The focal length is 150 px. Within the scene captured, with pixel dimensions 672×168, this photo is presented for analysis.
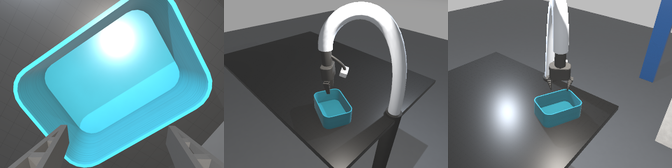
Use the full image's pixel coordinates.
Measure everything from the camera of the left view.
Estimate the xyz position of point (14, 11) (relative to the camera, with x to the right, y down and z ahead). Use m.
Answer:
(-0.151, -0.111, 0.232)

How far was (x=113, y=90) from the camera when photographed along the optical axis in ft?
0.854

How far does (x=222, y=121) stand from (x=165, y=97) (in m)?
0.131

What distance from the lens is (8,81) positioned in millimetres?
257

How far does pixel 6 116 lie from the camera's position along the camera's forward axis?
27.3 cm

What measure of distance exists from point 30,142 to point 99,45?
0.224m

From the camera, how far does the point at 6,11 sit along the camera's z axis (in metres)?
0.232

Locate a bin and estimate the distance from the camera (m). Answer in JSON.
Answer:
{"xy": [116, 80], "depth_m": 0.256}

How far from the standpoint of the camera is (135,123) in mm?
230

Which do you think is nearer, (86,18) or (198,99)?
(198,99)

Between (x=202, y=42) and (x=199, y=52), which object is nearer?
(x=199, y=52)

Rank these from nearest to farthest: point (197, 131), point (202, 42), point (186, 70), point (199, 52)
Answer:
1. point (199, 52)
2. point (186, 70)
3. point (202, 42)
4. point (197, 131)

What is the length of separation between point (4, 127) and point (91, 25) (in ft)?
0.838

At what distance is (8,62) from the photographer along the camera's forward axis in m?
0.250

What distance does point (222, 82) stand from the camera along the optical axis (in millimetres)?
262

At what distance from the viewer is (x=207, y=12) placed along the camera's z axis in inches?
9.27

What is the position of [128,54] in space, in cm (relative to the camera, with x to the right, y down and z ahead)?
(2.8, -4.8, 24.6)

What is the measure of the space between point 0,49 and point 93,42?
0.499ft
